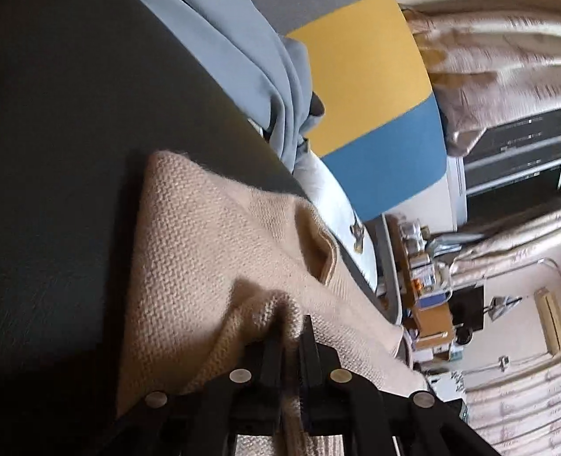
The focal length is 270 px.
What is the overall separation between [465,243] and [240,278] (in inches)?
72.36

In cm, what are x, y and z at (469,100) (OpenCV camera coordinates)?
(64.9, -46.2, 70.1)

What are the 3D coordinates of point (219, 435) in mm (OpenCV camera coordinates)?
(-16, 51, 51)

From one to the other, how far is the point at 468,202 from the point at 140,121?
201.6 cm

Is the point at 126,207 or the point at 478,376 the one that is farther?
the point at 478,376

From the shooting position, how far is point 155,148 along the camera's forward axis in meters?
0.14

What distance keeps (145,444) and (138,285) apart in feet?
0.19

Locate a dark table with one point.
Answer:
[37, 141]

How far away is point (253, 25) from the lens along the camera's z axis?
0.44m

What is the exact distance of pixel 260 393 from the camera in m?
0.07

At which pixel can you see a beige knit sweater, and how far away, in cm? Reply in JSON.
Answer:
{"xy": [204, 242], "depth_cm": 10.9}

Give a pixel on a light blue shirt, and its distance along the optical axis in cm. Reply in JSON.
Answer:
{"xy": [231, 44], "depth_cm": 39.3}

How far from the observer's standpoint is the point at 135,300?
0.287 feet

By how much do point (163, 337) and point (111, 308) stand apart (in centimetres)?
2.7

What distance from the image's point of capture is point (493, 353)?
2099 mm

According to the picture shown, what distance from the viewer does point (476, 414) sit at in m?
1.88

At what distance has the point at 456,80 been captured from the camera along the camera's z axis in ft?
2.28

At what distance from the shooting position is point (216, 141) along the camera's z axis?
0.648 feet

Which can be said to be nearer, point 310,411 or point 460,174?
point 310,411

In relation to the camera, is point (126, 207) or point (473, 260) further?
point (473, 260)
